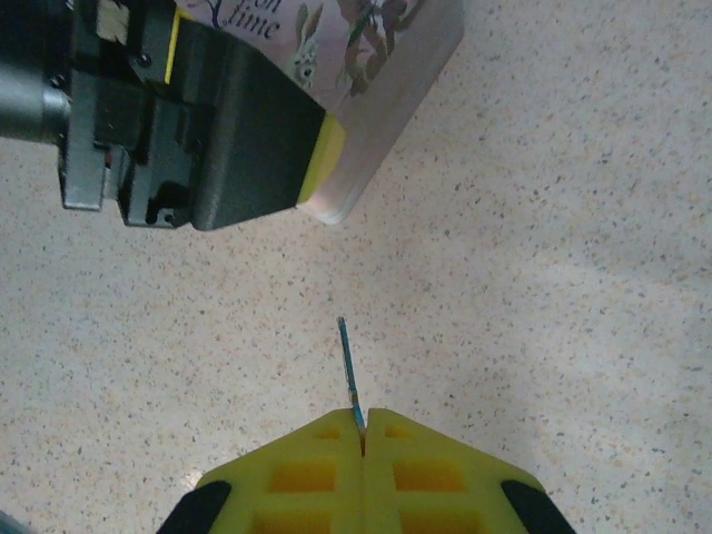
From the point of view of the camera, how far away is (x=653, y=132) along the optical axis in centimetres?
25.6

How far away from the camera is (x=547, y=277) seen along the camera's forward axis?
25.5 centimetres

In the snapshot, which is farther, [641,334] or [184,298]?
[184,298]

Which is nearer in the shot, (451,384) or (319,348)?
(451,384)

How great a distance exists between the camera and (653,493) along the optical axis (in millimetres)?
217

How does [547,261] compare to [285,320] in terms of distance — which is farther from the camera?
[285,320]

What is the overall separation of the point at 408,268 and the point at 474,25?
18.2cm

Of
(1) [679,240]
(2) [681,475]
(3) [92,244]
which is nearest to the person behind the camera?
(2) [681,475]

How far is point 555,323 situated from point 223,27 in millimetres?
260

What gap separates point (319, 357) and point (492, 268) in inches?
4.81

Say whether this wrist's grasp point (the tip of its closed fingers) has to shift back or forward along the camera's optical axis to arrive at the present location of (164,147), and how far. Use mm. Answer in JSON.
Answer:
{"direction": "forward", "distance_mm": 38}

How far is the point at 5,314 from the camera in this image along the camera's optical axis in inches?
14.57

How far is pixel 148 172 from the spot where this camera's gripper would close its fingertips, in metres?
0.098

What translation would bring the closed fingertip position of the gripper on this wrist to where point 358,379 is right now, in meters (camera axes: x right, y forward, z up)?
(-0.001, 0.179, -0.033)

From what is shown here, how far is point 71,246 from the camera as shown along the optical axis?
0.366m

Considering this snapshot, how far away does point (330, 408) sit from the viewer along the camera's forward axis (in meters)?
0.272

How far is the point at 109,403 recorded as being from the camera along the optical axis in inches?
12.58

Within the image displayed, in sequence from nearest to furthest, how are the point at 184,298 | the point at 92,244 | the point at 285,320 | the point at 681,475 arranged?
1. the point at 681,475
2. the point at 285,320
3. the point at 184,298
4. the point at 92,244

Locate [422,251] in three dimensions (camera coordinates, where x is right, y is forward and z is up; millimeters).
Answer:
(41, 280, 13)

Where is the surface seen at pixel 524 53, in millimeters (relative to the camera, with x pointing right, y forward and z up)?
(112, 291, 147)

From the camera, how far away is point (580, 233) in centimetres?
25.5

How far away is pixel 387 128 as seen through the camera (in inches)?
10.87

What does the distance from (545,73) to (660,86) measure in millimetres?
66

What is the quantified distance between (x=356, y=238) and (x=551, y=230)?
122 mm

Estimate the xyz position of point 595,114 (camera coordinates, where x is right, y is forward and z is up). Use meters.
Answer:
(0.148, 0.269, 0.098)

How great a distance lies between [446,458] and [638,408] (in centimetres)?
21.0

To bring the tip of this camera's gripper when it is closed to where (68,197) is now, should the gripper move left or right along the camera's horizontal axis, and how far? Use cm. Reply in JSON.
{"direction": "left", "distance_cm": 8.5}
